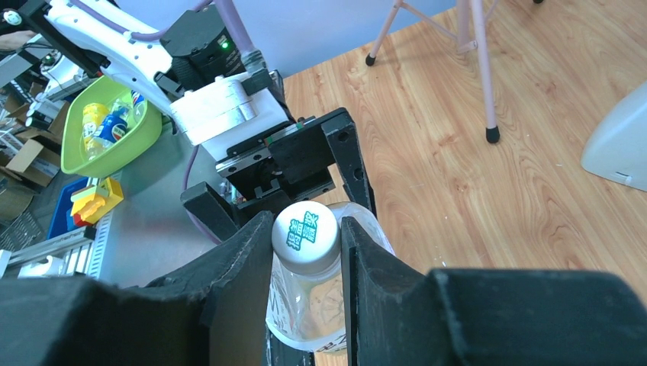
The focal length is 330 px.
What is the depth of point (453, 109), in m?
0.576
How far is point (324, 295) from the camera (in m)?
0.158
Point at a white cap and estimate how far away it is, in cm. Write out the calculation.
Pixel: (306, 243)
Edges: (303, 201), (308, 273)
Size in the image = √((308 − 303)² + (273 − 201)²) = 72 px
Physical size ≈ 3.0 cm
Depth = focal length × physical size / size in the image = 330 × 3.0 / 72 = 13.8 cm
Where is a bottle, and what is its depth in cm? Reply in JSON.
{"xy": [304, 319], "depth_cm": 16.3}
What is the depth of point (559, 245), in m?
0.419
